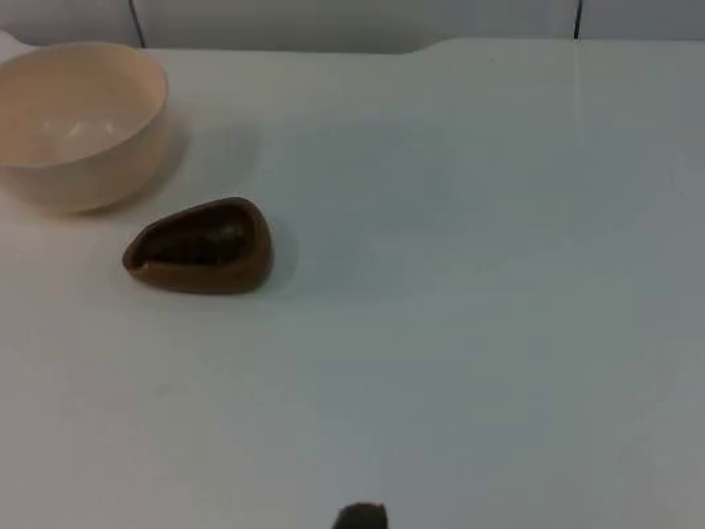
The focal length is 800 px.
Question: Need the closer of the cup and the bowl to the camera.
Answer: the cup

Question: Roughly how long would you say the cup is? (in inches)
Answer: 3.6 inches

